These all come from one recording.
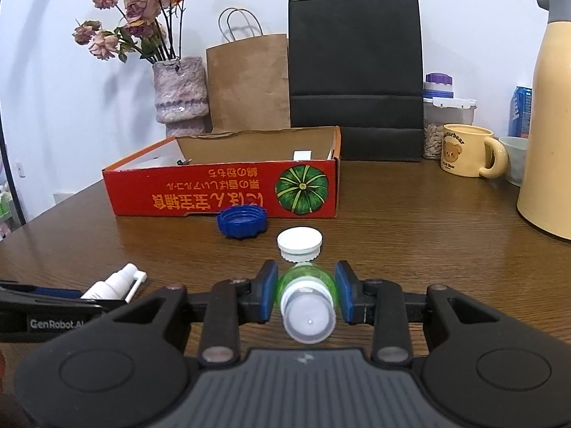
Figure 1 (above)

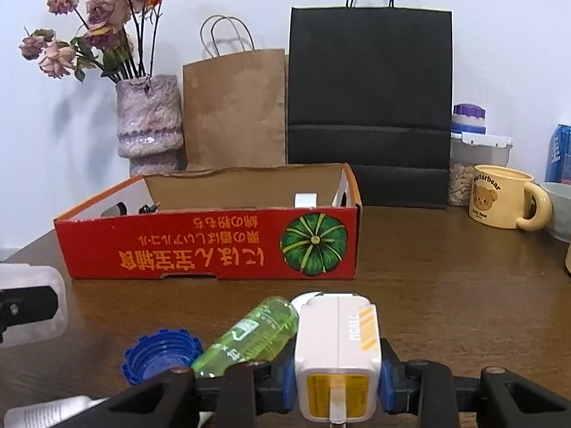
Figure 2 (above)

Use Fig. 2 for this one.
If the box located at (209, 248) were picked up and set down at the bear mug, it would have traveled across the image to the right.
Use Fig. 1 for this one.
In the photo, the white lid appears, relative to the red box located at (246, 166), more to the right.
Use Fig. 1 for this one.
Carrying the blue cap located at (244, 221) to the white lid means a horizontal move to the right in the frame.
